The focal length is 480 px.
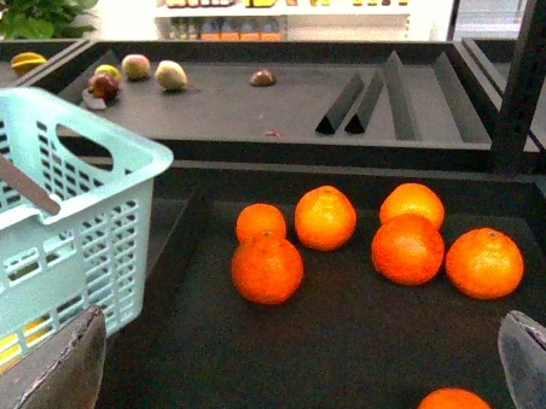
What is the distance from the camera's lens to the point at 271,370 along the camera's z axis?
0.58m

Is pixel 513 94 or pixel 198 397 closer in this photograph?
pixel 198 397

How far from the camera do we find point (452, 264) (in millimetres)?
667

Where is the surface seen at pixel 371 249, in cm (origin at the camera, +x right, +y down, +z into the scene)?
(15.4, 7.0, 75.4)

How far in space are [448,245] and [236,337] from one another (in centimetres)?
36.4

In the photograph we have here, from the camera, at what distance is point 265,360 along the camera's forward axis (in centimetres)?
59.1

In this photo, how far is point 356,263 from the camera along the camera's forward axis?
0.73 m

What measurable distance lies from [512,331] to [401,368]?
516mm

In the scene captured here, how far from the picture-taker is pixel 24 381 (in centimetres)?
7.3

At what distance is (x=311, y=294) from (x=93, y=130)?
0.37 m

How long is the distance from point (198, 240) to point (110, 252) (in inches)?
15.02

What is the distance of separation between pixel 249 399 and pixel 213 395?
0.141 ft

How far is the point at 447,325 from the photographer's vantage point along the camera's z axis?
0.62 metres

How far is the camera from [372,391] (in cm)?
54.6

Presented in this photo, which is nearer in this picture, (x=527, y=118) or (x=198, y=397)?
(x=198, y=397)

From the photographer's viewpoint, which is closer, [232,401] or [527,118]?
[232,401]

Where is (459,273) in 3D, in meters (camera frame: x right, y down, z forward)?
(0.253, 0.094, 0.654)

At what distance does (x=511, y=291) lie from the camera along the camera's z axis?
64.5 centimetres

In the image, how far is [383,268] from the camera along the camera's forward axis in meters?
0.69

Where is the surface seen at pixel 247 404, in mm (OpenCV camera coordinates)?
(-30, 229, 541)

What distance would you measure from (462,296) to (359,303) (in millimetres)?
142
